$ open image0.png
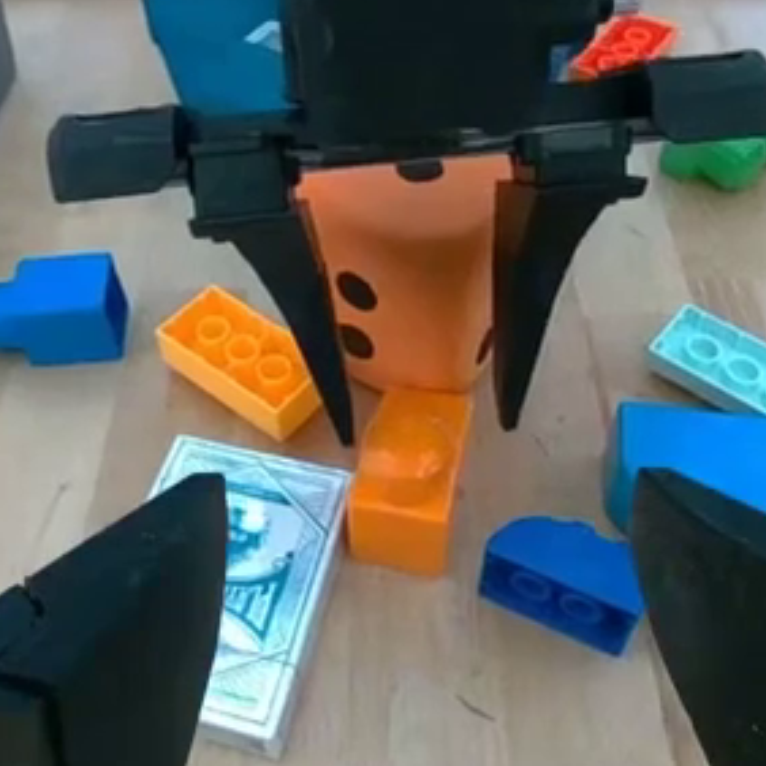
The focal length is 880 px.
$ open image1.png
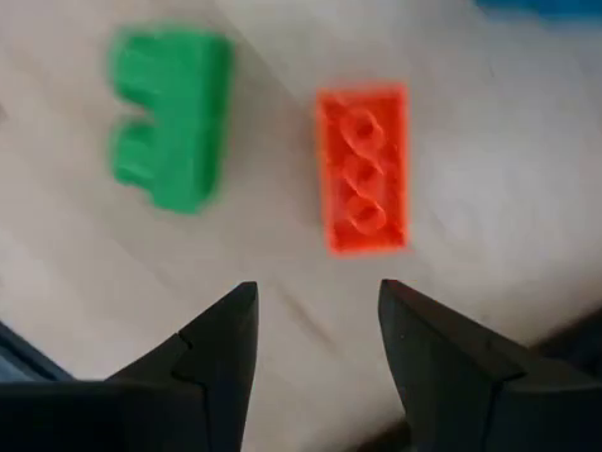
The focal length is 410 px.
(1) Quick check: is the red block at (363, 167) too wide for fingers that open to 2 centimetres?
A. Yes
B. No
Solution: A
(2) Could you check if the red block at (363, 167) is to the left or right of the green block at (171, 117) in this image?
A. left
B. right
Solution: B
